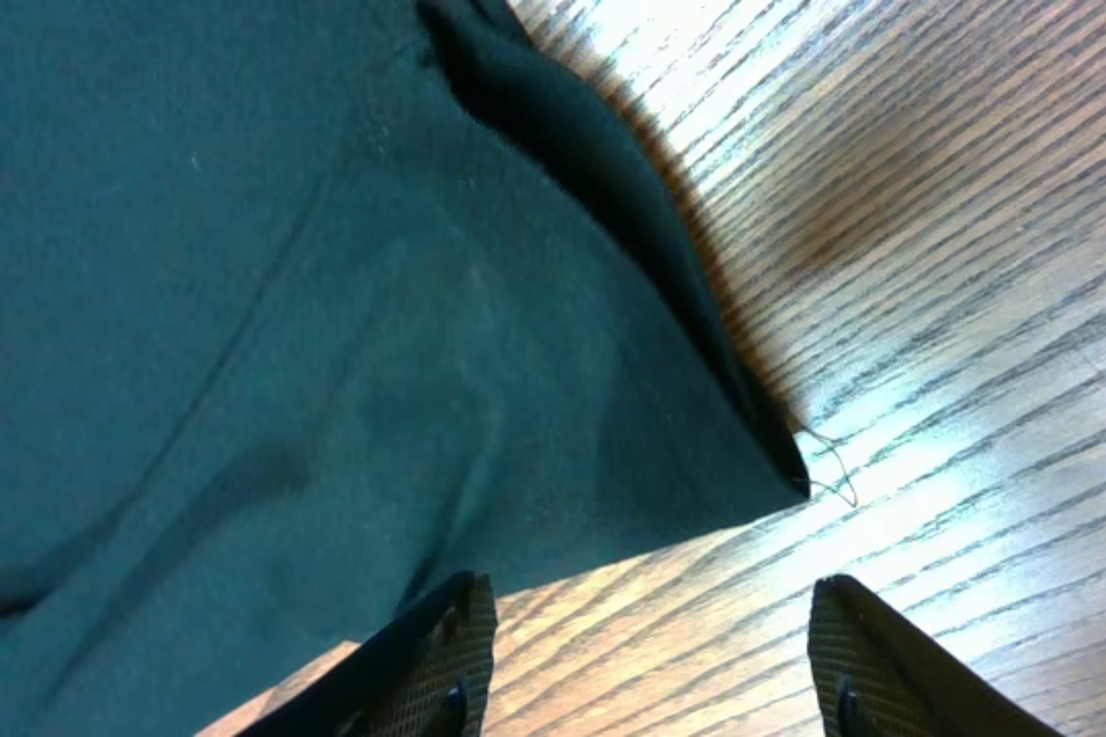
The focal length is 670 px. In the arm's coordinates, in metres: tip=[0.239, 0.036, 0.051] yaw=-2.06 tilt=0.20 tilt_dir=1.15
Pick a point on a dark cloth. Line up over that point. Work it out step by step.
Dark cloth: at (375, 377)
Going straight down, the gripper lands at: (701, 418)
Gap right in the picture ≈ -0.079 m
Gap up in the picture ≈ 0.001 m
Picture right, in the arm's axes = (cos(yaw), sin(yaw)) = (cos(-2.06), sin(-2.06)) = (-0.470, -0.883)
Picture up, in the arm's axes = (-sin(yaw), cos(yaw)) = (0.883, -0.470)
Move = gap right × picture right + gap up × picture up = -0.079 × (-0.470, -0.883) + 0.001 × (0.883, -0.470) = (0.038, 0.069) m
Target = tip + move = (0.239, 0.036) + (0.038, 0.069) = (0.277, 0.105) m
Distance to move = √(0.038² + 0.069²) = 0.079 m
Lined up already (within 0.02 m)? 0.079 ≥ 0.02, so no
